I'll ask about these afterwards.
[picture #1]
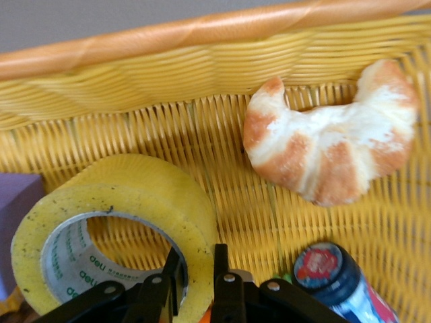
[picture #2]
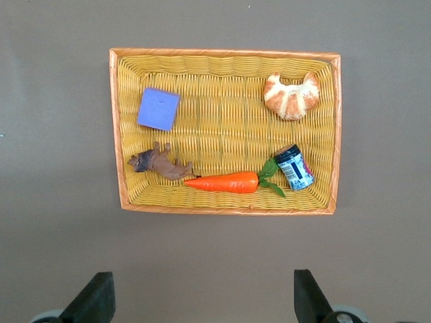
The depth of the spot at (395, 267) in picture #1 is 205 mm.
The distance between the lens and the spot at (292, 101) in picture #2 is 537 mm.
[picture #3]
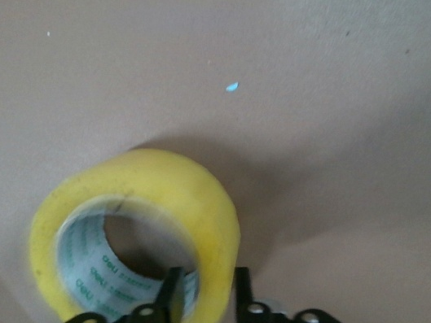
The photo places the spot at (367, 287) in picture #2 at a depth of 628 mm.
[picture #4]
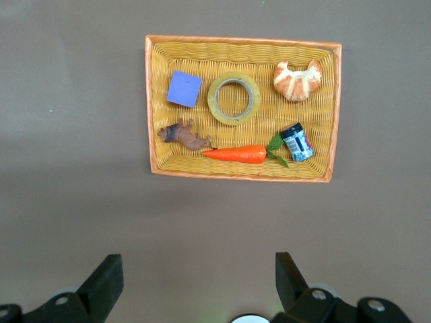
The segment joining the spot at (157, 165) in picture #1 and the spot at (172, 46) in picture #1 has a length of 74 mm.
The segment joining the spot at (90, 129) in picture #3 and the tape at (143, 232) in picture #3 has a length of 75 mm.
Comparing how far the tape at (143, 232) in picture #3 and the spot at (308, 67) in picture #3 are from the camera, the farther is the tape at (143, 232) in picture #3.
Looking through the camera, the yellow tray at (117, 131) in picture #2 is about 533 mm away.
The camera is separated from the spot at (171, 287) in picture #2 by 638 mm.
